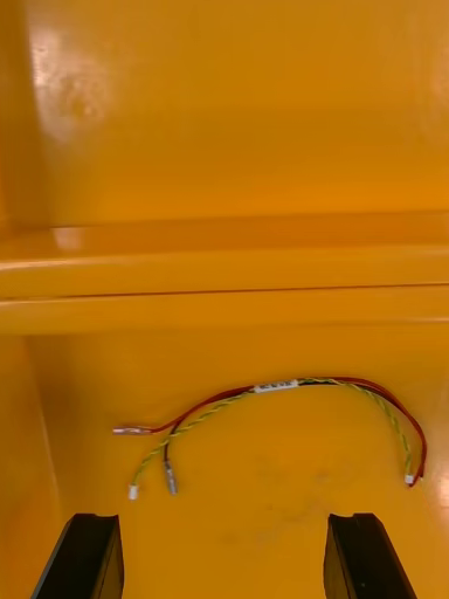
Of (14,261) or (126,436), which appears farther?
(126,436)

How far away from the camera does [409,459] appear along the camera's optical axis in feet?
0.85

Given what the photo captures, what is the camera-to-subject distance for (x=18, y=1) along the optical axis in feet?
0.68

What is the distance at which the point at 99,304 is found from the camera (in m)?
0.18

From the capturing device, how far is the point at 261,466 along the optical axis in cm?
26.8

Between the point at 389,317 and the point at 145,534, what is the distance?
0.21 meters

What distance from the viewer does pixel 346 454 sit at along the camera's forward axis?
26.3cm

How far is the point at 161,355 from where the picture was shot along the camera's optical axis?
0.827ft

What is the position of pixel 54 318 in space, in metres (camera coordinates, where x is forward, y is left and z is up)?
(0.181, 0.067, -0.008)

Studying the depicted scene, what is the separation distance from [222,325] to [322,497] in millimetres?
154

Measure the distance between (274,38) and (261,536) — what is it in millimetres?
274

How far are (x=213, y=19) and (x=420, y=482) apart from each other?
268 mm

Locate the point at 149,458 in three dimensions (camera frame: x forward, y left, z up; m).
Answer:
(0.269, 0.044, -0.093)

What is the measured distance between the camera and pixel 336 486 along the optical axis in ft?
0.88

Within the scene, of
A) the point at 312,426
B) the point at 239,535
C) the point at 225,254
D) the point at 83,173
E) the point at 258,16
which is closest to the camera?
the point at 225,254

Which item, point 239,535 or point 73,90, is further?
point 239,535

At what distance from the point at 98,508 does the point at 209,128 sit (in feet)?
0.76

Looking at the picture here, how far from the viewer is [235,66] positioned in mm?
211

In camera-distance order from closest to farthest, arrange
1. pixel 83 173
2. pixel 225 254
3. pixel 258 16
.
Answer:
pixel 225 254
pixel 258 16
pixel 83 173

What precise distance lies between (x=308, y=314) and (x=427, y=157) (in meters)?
0.11

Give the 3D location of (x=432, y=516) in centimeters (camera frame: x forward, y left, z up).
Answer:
(27.2, -12.4, -13.0)

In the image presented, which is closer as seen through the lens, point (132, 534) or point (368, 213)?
point (368, 213)

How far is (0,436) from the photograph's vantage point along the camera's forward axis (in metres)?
0.23
